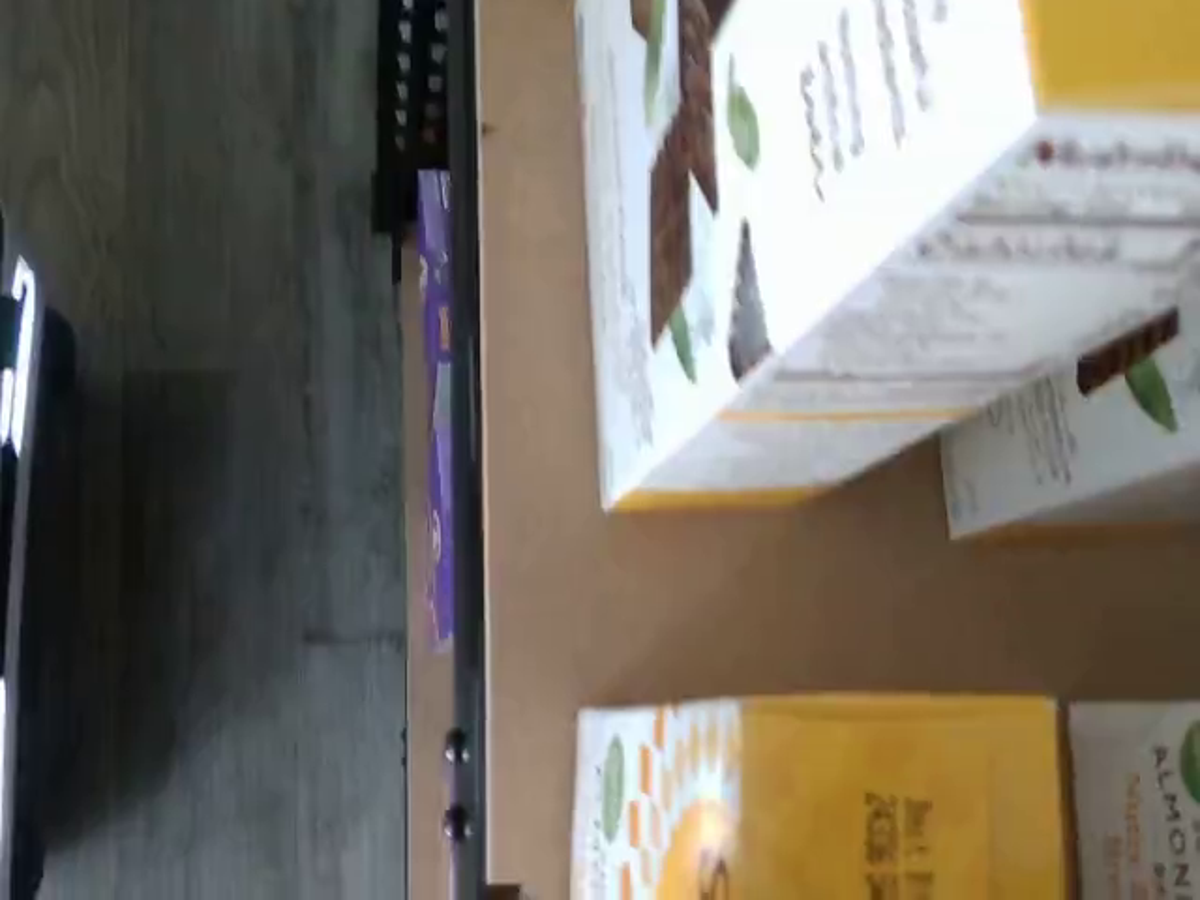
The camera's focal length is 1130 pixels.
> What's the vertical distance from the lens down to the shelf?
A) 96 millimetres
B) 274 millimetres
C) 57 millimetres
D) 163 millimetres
B
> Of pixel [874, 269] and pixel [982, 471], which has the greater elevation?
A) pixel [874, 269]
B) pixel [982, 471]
A
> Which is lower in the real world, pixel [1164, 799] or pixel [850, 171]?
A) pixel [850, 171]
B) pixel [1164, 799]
B
